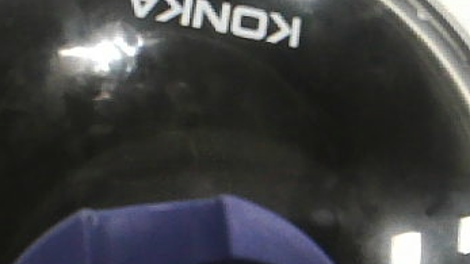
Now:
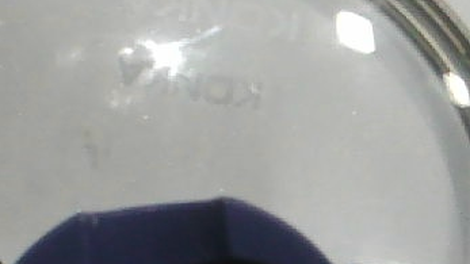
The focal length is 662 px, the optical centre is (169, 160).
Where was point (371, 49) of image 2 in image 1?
out of view
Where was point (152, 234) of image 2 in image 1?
moved
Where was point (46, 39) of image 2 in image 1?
out of view
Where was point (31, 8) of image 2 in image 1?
out of view
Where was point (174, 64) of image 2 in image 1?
out of view
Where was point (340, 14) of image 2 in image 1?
out of view
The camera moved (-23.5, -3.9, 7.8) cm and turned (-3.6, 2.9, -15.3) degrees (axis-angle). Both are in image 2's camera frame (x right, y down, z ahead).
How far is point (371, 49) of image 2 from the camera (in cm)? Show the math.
In image 1: out of view, so can't triangulate
Estimated depth ≈ 15.7 cm
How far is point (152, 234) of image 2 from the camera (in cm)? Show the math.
In image 1: it moved, so can't triangulate
Estimated depth ≈ 8.6 cm
